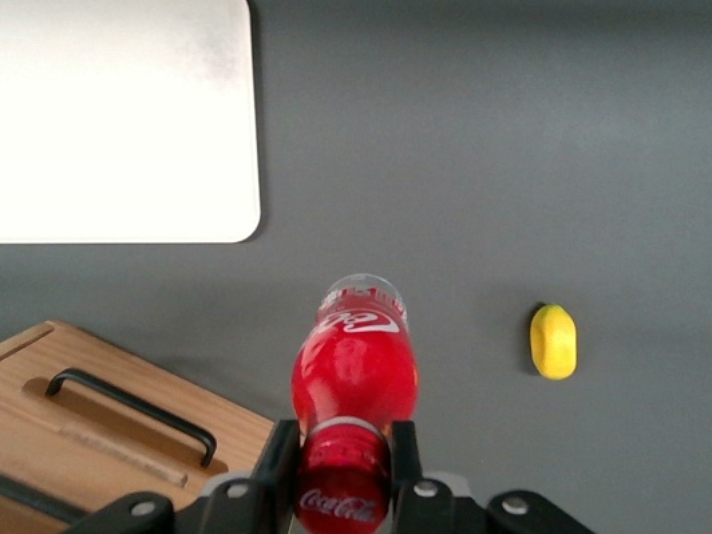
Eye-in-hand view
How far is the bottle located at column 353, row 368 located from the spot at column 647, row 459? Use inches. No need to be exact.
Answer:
Around 24 in
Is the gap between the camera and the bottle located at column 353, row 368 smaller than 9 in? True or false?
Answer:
True
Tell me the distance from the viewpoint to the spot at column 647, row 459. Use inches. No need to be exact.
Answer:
Around 25 in
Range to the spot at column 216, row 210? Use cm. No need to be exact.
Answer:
Around 58 cm
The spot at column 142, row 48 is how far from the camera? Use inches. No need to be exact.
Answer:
Around 21 in
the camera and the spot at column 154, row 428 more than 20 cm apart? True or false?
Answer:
True
